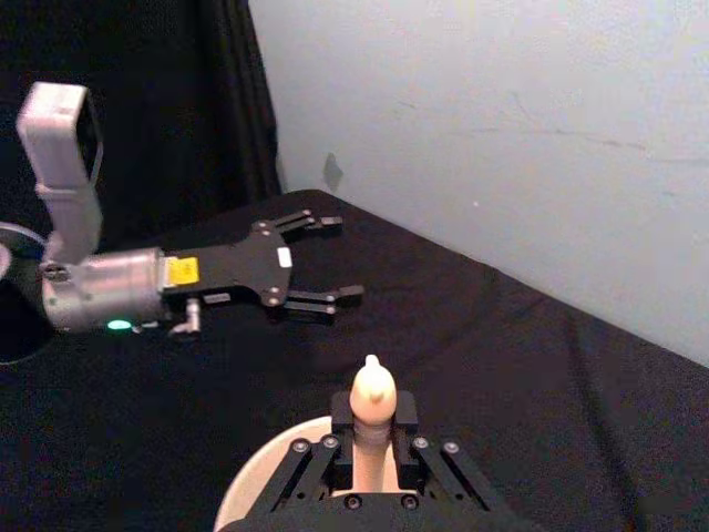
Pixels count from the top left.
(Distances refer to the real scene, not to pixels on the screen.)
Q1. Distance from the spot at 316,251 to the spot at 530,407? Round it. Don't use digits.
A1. thirty-seven centimetres

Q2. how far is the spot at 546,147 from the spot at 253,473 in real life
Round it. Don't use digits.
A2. thirty-nine centimetres

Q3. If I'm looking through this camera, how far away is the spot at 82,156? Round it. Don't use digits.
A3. twenty-two centimetres

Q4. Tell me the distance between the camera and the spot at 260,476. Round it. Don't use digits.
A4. twenty-six centimetres

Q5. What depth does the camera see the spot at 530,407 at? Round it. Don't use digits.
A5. thirty-six centimetres

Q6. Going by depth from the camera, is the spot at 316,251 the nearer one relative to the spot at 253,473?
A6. no

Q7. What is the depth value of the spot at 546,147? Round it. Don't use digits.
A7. forty-three centimetres

